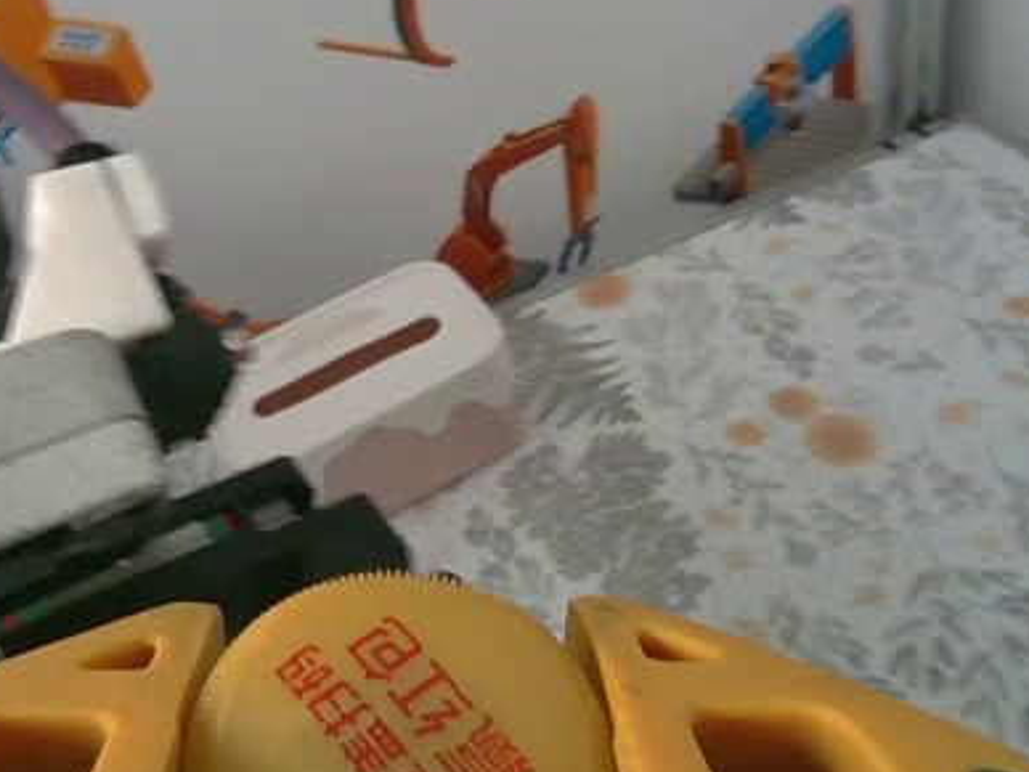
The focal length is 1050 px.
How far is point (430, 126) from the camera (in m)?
0.789
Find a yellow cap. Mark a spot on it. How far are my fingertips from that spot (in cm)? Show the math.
Where the fingertips would meet: at (396, 654), depth ≈ 9.4 cm
Yellow cap: at (401, 749), depth ≈ 7.1 cm
Forward = object depth - fingertip depth = 7.1 - 9.4 = -2.3 cm
Right of the fingertips ≈ 0.0 cm
Down from the fingertips ≈ -0.2 cm
Straight-line distance = √(forward² + right² + down²) = √((-2.3)² + 0.0² + (-0.2)²) = 2.3 cm
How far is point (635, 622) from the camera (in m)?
0.086
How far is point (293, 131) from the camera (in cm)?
75.9
